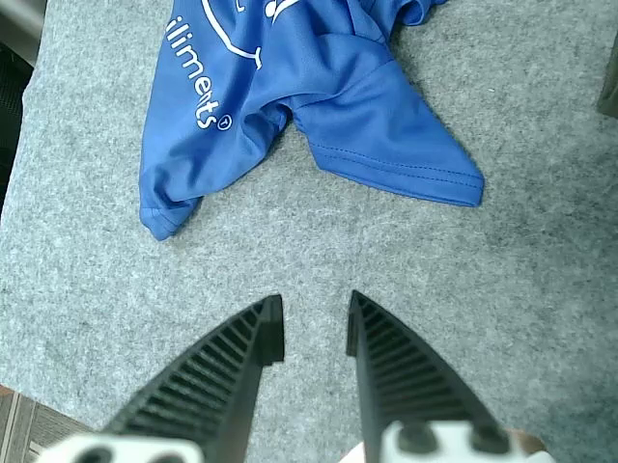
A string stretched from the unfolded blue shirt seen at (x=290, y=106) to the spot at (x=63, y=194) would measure 25cm.
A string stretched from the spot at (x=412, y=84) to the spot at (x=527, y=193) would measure 10cm.
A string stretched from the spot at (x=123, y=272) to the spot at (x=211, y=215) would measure 9cm.
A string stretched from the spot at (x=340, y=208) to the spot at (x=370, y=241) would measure 3cm.
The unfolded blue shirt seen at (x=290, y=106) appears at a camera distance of 27cm.
